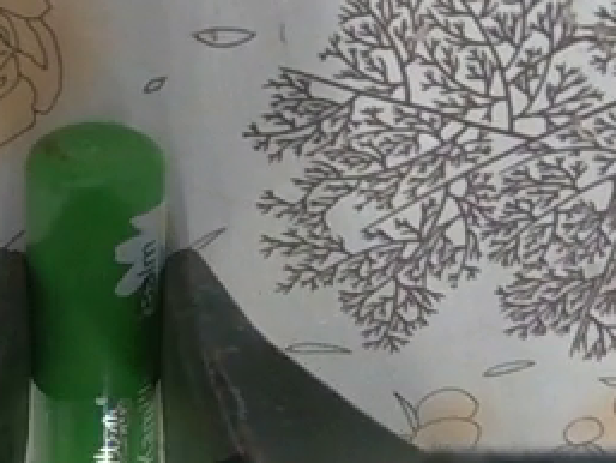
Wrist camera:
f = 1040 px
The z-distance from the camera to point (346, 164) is six inches.
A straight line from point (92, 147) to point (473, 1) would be two inches long.
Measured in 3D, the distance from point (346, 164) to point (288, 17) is one inch.
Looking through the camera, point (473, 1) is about six inches away.
